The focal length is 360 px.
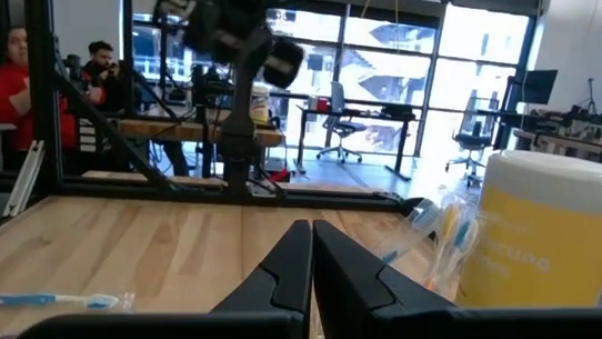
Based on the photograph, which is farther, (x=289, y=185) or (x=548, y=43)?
(x=548, y=43)

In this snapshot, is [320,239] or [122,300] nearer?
[320,239]

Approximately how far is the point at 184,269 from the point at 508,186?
386mm

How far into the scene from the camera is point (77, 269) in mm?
440

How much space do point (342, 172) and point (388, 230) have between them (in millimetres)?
3559

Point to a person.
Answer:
(11, 75)

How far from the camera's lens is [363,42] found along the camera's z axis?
4645 mm

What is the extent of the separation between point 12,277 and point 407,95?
4.868 metres

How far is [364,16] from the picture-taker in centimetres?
457.9

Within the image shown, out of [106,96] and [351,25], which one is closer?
[106,96]

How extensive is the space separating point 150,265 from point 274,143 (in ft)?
4.179

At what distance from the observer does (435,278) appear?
287mm

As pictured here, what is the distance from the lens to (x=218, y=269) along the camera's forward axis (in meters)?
0.483

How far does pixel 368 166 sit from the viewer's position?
467.3 centimetres

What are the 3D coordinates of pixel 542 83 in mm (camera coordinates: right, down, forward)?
(2371, -840, 3660)

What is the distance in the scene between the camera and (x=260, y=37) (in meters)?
0.415

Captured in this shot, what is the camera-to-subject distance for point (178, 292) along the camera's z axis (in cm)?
42.2

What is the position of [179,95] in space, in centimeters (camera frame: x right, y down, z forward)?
(-71.3, -43.5, 208.8)
